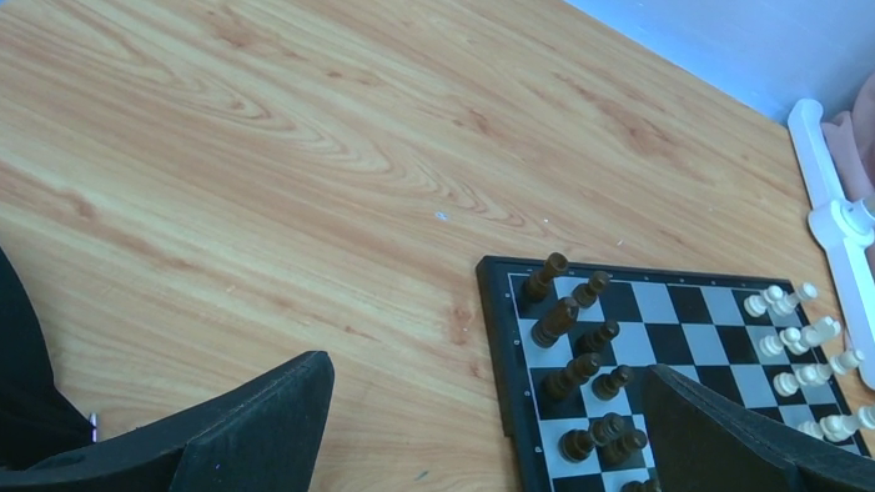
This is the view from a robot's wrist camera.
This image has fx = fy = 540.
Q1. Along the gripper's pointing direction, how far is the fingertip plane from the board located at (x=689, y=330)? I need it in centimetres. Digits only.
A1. 15.1

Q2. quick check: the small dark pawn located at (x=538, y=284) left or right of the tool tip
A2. right

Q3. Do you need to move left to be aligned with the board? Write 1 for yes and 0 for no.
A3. 0

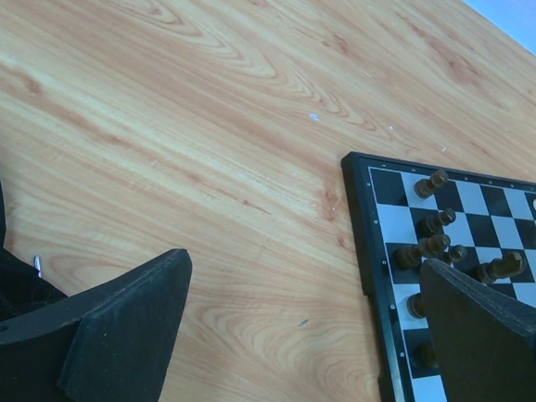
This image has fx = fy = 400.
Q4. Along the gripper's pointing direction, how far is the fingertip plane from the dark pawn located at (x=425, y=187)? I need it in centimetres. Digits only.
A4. 14.7

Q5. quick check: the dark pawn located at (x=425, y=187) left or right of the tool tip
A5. right

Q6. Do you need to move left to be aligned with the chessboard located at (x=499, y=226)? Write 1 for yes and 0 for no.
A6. 0

